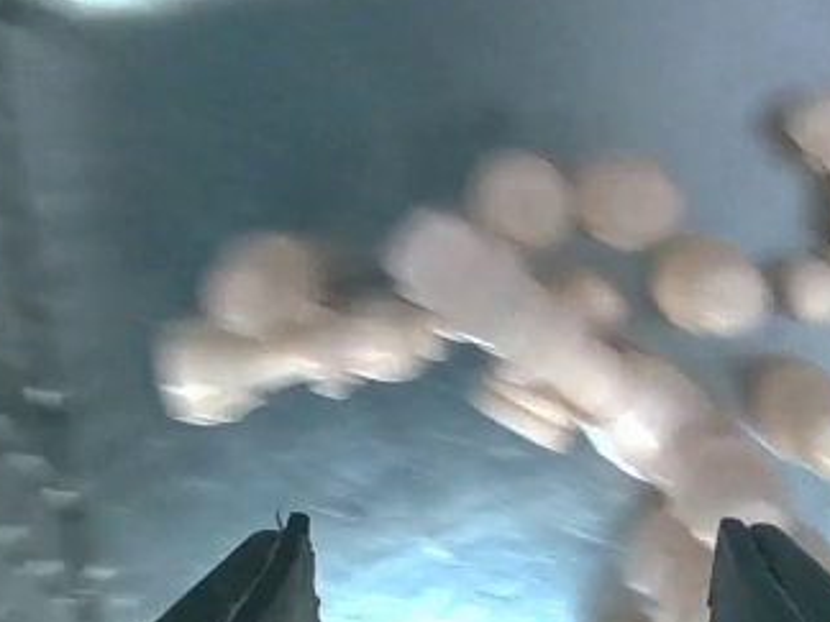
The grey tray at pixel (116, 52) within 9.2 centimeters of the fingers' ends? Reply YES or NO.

NO

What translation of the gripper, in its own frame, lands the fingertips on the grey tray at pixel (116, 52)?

6.6 centimeters left, then 2.6 centimeters up, then 9.2 centimeters forward

